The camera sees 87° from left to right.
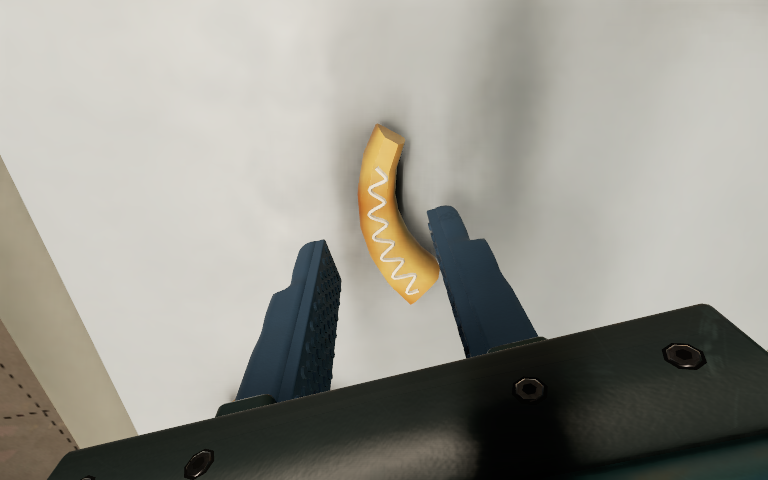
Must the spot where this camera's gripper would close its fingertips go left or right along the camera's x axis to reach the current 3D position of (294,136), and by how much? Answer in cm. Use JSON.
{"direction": "left", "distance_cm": 3.7}

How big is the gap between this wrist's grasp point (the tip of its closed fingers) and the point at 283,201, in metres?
0.056

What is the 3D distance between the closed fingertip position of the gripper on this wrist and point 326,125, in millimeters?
56

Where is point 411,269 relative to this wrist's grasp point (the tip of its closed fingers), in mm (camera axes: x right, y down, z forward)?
(13, 10, 24)

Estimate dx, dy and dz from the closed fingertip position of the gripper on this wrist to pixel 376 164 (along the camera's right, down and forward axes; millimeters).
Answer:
(-2, -31, 1)

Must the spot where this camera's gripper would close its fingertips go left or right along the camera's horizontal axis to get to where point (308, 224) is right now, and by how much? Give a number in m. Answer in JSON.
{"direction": "left", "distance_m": 0.034}

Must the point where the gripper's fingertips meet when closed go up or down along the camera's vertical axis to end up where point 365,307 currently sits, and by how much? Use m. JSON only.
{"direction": "down", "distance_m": 0.033}

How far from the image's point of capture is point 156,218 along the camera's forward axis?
0.182 metres

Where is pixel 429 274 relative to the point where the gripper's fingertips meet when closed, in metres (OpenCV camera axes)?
(0.021, 0.013, 0.028)

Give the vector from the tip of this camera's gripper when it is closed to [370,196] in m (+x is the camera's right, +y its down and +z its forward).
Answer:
(-0.005, -0.020, 0.007)

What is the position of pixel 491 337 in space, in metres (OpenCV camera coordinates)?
(0.022, 0.020, 0.083)

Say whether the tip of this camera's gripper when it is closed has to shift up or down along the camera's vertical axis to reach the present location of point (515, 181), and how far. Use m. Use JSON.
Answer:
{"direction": "up", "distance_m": 0.029}

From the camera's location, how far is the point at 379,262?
0.575 ft

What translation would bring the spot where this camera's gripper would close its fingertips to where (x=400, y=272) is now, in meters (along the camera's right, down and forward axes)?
(0.008, 0.012, 0.024)

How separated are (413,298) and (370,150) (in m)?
0.070

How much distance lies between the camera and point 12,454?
1.558 m

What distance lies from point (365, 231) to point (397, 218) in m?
0.015

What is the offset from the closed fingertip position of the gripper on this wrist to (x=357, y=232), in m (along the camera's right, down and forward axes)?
(-0.012, -0.006, 0.037)

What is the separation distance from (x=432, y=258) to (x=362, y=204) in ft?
0.156

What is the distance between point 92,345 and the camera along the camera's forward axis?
0.226m
